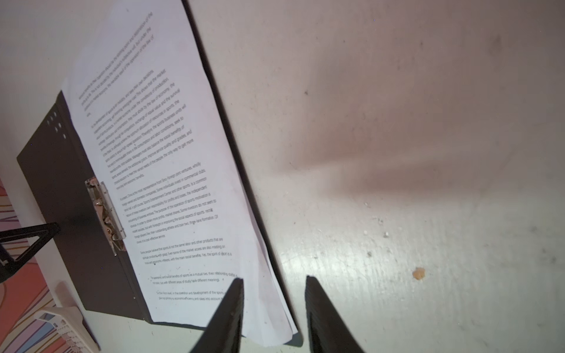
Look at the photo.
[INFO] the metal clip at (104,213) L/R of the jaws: left
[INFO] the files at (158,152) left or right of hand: left
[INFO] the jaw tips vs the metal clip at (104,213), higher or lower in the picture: lower
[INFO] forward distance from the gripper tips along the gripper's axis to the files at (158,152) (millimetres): 122
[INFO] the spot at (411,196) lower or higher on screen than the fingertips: higher
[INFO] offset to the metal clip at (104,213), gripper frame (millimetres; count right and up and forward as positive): -225, -75, 159
